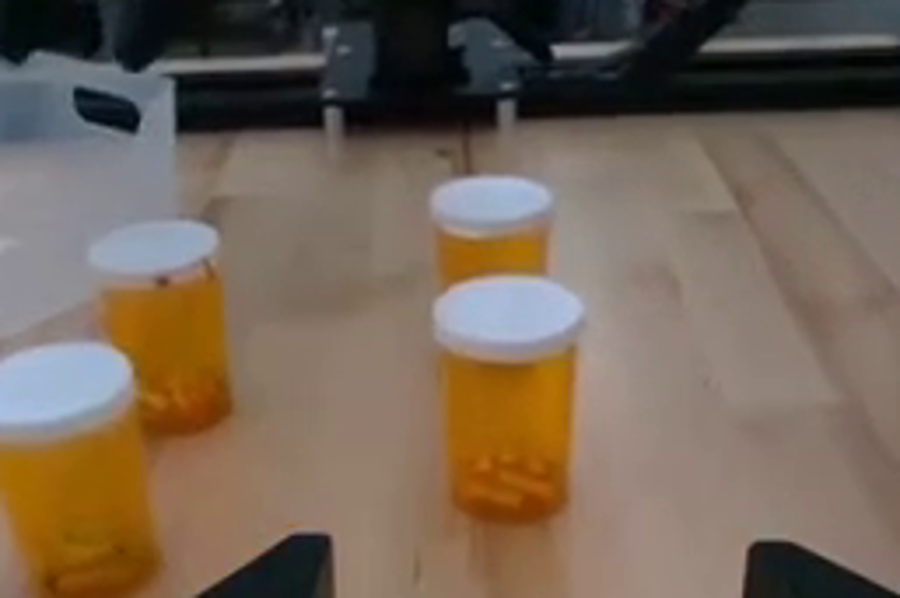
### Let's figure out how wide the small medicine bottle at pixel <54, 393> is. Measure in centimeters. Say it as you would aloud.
four centimetres

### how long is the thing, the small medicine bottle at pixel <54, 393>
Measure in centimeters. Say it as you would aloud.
seven centimetres

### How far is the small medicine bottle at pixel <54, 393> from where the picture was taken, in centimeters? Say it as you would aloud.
thirty centimetres

